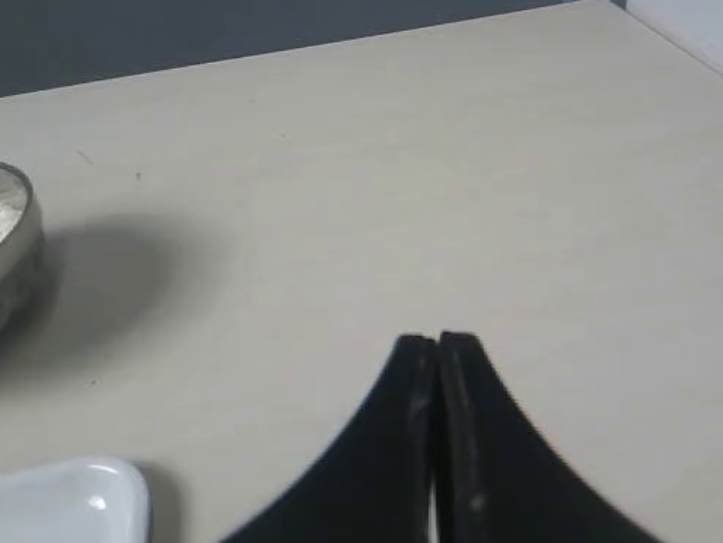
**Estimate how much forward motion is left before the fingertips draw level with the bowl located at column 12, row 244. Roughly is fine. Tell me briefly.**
About 21 centimeters along the axis.

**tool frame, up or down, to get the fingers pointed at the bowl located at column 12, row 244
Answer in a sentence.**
Shift down.

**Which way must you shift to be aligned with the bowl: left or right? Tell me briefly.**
Left, I think.

